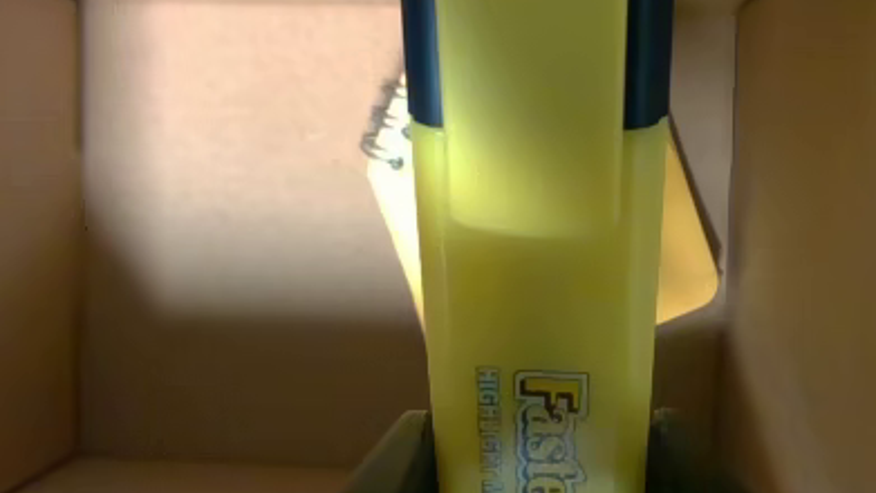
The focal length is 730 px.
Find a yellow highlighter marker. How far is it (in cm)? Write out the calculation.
Location: (532, 252)
Opposite edges: (417, 203), (662, 203)
Apparent size = 662 - 417 = 245 px
Actual size ≈ 2.3 cm
Distance from the camera = focal length · actual size / apparent size = 730 · 2.3 / 245 = 6.9 cm
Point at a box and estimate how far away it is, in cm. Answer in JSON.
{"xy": [209, 137], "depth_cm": 20.2}
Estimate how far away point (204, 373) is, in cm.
20.4
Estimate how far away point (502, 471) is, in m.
0.076
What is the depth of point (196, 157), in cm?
20.2
